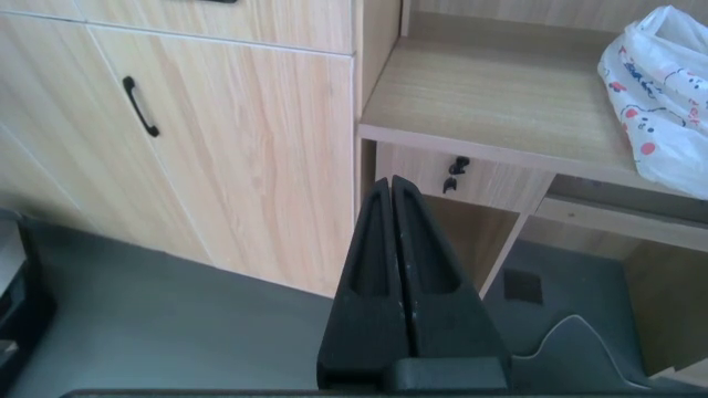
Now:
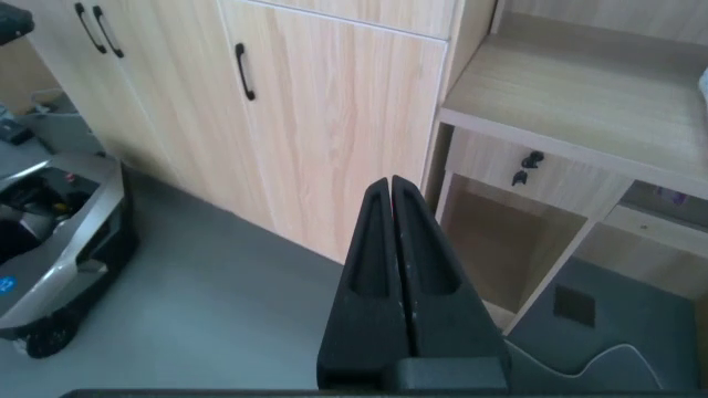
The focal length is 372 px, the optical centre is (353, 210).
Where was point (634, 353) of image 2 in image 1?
[581, 322]
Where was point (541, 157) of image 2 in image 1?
[467, 162]
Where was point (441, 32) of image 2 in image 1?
[344, 47]
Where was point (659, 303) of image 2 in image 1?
[595, 270]
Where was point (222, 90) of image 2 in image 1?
[119, 128]
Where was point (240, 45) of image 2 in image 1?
[128, 79]
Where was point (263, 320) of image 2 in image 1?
[215, 363]
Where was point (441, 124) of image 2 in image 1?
[363, 140]
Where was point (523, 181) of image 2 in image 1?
[454, 187]
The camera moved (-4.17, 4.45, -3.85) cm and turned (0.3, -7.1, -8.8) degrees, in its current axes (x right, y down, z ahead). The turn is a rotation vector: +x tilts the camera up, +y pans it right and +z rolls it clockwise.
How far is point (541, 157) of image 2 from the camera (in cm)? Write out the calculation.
In image 1: (467, 162)
Lens distortion: small
Without the rotation = (467, 162) rotated by (-0.3, 7.1, 8.8) degrees = (526, 184)
Parallax in y = 184 - 157 = 27 px
Pixels from centre = 184 - 210 = -26 px
Depth = (focal length * move down - pixels from centre * move ahead) / parallax = (372 * 4.45 - (-26) * (-3.85)) / 27 = (1655.4 - 100.1) / 27 = 1555.3 / 27 = 57.6 cm
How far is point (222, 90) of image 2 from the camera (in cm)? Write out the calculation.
In image 1: (119, 128)
Lens distortion: small
Without the rotation = (119, 128) rotated by (-0.3, 7.1, 8.8) degrees = (193, 106)
Parallax in x = 193 - 222 = -29 px
Pixels from centre = 193 - 353 = -160 px
Depth = (focal length * move right - pixels from centre * move ahead) / parallax = (372 * (-4.17) - (-160) * (-3.85)) / (-29) = (-1551.24 - 616) / (-29) = -2167.24 / (-29) = 74.7 cm
